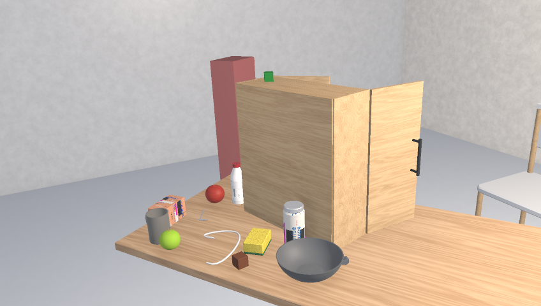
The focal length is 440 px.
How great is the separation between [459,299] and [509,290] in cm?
14.4

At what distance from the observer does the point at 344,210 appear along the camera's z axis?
4.403 ft

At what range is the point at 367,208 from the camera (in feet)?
4.649

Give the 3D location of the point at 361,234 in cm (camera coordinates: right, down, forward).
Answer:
(29.6, 26.5, 143.7)

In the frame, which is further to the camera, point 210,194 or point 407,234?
point 210,194

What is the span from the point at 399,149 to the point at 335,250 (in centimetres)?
39.1

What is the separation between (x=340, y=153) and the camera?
49.92 inches

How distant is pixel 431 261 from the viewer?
128.5 cm

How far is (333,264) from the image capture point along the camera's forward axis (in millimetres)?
1257

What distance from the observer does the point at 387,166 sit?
1.406 metres

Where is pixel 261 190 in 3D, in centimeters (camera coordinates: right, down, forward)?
(-3.0, 13.2, 153.7)

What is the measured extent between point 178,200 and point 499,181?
1738mm

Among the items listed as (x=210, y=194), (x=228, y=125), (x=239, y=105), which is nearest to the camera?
(x=239, y=105)

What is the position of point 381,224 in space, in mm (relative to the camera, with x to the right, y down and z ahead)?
(370, 239, 1467)

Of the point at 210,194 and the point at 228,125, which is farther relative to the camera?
the point at 228,125

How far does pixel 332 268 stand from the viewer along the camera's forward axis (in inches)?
49.32

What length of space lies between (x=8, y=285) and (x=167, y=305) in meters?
0.954

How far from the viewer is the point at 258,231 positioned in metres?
1.421

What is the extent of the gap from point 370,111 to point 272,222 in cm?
52.1

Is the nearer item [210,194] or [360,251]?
[360,251]

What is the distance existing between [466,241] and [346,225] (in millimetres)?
380

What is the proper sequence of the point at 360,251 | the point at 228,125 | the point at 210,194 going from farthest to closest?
the point at 228,125, the point at 210,194, the point at 360,251

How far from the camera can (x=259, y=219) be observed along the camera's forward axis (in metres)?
1.579
